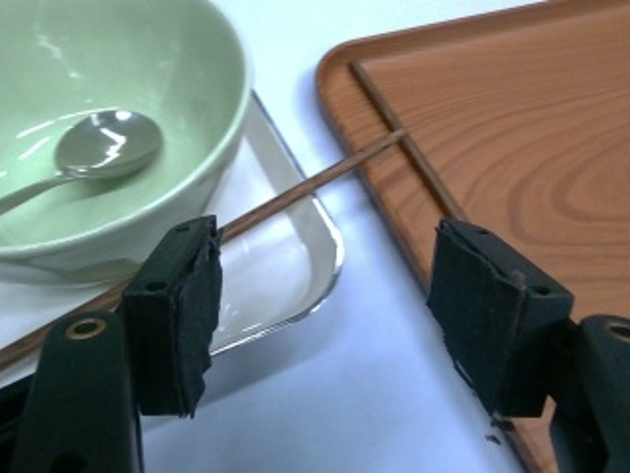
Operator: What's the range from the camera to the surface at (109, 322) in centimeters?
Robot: The range from the camera to the surface at (109, 322) is 7cm.
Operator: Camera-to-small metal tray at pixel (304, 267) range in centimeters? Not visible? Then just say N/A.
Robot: The distance between the lens and the small metal tray at pixel (304, 267) is 17cm.
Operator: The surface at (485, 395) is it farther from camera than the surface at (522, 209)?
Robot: No
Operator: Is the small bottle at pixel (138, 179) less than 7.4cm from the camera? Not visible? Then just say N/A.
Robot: N/A
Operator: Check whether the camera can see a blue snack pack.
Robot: No
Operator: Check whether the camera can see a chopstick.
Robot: Yes
